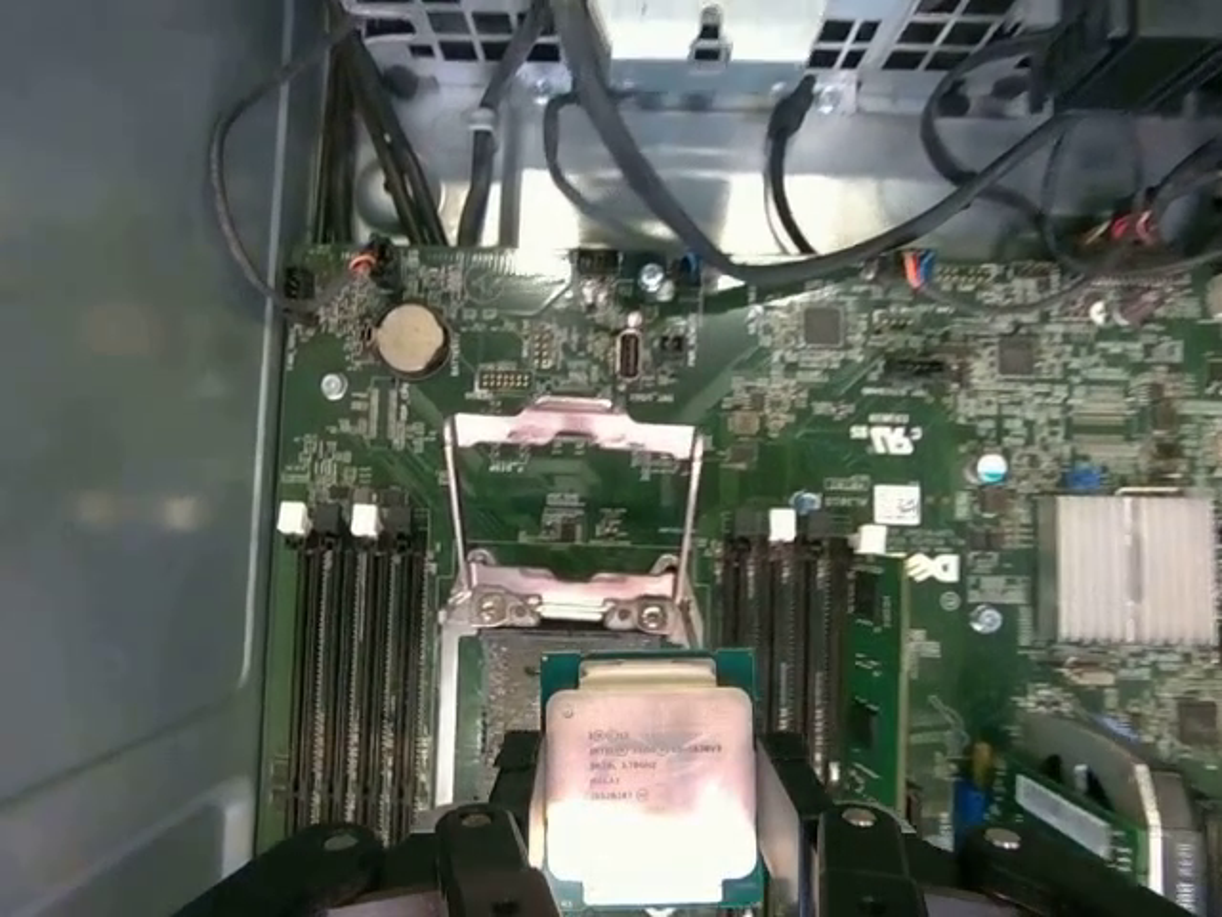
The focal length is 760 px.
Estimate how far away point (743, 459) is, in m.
0.22
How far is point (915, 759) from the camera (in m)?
0.22
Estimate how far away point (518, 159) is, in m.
0.25
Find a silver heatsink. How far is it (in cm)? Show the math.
Position in the image: (1127, 562)
Endpoints: (1128, 495), (1128, 642)
Size in pixels = 642 − 495 = 147 px
Real size ≈ 4.1 cm
Depth = focal length × real size ÷ size in pixels = 760 × 4.1 ÷ 147 = 21.2 cm
